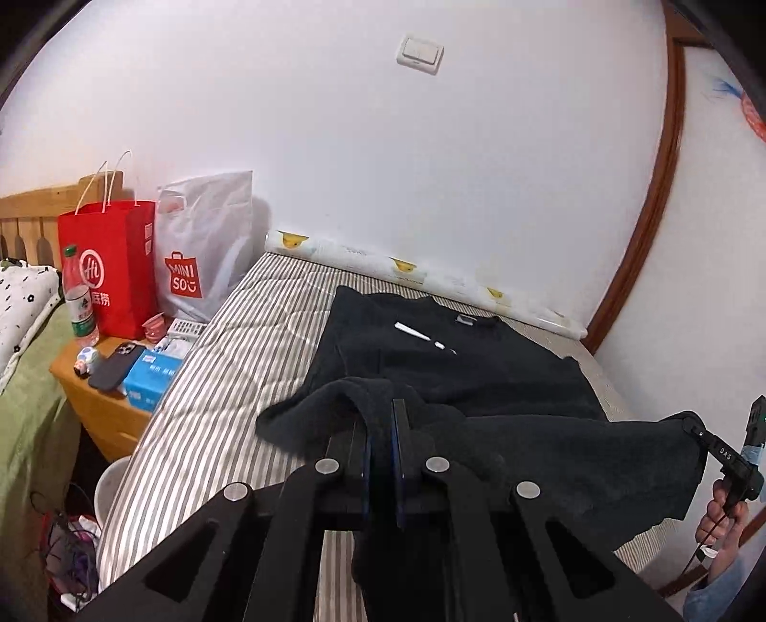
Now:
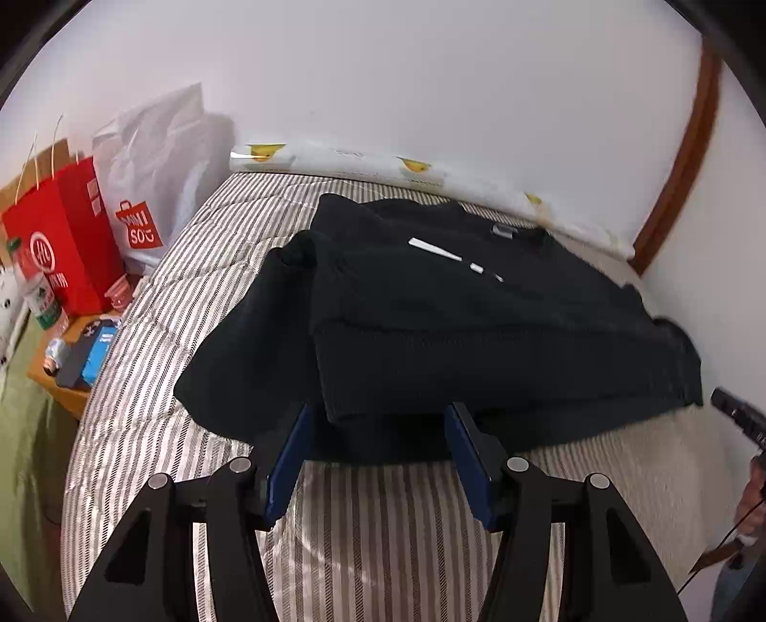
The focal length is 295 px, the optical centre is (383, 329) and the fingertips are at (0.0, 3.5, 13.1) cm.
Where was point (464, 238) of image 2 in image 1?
[435, 323]
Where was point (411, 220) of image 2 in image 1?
[397, 310]
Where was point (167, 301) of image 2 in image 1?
[230, 340]
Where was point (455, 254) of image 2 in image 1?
[425, 335]
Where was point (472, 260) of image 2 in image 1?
[437, 339]
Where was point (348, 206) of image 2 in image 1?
[355, 297]
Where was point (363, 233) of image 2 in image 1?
[364, 318]
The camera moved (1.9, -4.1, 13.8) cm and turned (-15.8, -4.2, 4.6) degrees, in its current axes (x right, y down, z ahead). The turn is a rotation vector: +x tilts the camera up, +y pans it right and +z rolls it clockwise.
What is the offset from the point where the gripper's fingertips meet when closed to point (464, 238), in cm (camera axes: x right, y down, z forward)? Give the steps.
Same point in image 1: (435, 323)
Lens distortion: small
Without the rotation = (435, 323) rotated by (15.8, 4.2, -4.6) degrees = (457, 233)
Disparity in x = 457 - 464 = -7 px, too small to triangulate
Depth by eye ≈ 33.1 cm
Right of the camera ≈ 9.8 cm
Down from the camera ≈ -11.0 cm
Offset = (right, down, depth) - fingertips = (9.8, -11.0, 33.1) - (0.0, 3.5, 13.1) = (9.8, -14.5, 20.0) cm
Between the fingers? no
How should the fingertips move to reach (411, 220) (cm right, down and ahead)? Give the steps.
Same point in image 1: (397, 310)
Lens distortion: small
Without the rotation = (397, 310) rotated by (15.8, 4.2, -4.6) degrees = (415, 222)
Disparity in x = 415 - 411 = 4 px, too small to triangulate
Depth by eye ≈ 33.3 cm
Right of the camera ≈ 3.5 cm
Down from the camera ≈ -13.0 cm
Offset = (right, down, depth) - fingertips = (3.5, -13.0, 33.3) - (0.0, 3.5, 13.1) = (3.5, -16.5, 20.2) cm
Between the fingers? no
